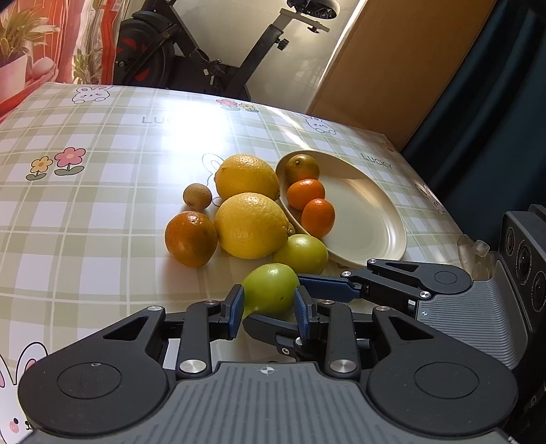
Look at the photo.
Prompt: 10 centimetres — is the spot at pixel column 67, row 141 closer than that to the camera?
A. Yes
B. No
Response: B

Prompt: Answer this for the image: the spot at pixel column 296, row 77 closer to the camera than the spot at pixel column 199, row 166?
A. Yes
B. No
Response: B

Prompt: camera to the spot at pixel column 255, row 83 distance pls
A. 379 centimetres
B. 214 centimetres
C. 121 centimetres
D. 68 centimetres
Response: C

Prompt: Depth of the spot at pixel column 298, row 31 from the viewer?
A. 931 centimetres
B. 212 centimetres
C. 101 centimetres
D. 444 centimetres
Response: C

